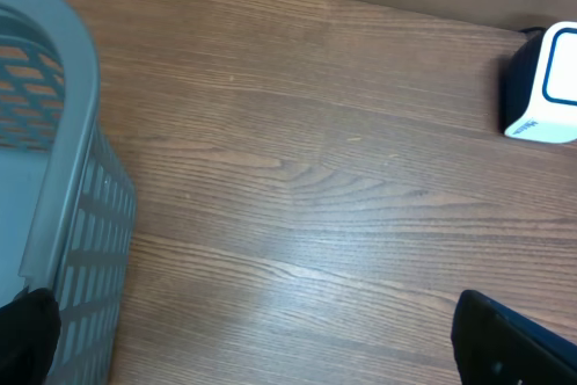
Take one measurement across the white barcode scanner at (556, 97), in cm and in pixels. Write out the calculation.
True size ≈ 14.0 cm
Endpoints: (550, 142), (567, 22)
Apparent size = √((567 − 550)² + (142 − 22)²) = 121 px
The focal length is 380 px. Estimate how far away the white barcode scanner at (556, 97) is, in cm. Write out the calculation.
Distance = focal length × true size ÷ apparent size = 380 × 14.0 ÷ 121 = 44.0 cm
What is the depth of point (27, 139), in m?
0.411
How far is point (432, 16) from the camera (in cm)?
53.0
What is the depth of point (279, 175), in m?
0.471
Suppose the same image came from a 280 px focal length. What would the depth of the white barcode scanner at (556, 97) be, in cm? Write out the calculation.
Distance = focal length × true size ÷ apparent size = 280 × 14.0 ÷ 121 = 32.4 cm
